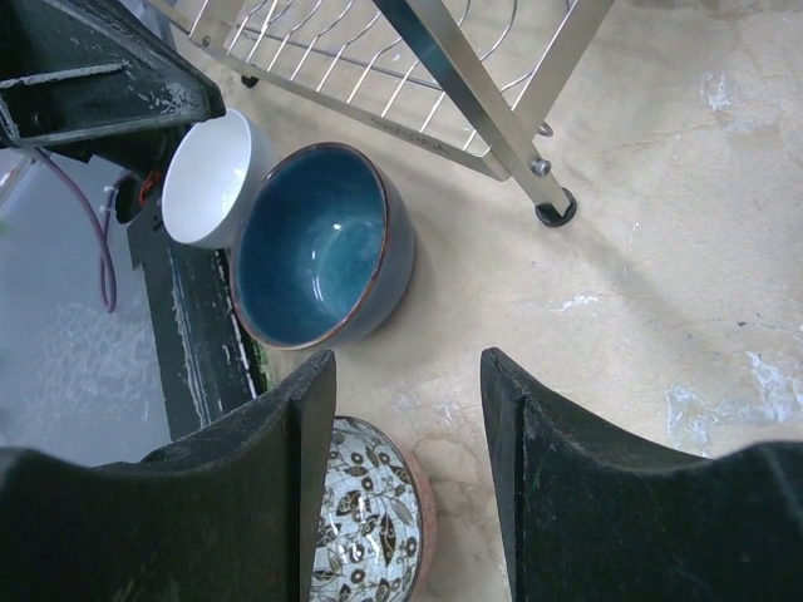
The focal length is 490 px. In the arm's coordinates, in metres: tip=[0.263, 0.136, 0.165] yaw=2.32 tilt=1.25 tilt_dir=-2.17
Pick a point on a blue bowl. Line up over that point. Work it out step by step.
Blue bowl: pixel (324, 245)
Going straight down, the gripper lands at: (560, 401)
Offset right in the picture ≈ -0.169 m
Offset up in the picture ≈ 0.128 m
Picture right, in the arm's axes = (cos(yaw), sin(yaw)) = (cos(2.32), sin(2.32)) = (-0.681, 0.732)
Picture up, in the arm's axes = (-sin(yaw), cos(yaw)) = (-0.732, -0.681)
Move = offset right * picture right + offset up * picture up = -0.169 * (-0.681, 0.732) + 0.128 * (-0.732, -0.681) = (0.021, -0.211) m
New position = tip + move = (0.263, 0.136) + (0.021, -0.211) = (0.284, -0.075) m
Length of the move = sqrt(0.021^2 + (-0.211)^2) = 0.212 m
Lined up before the move (within 0.02 m)? 0.212 >= 0.02, so no
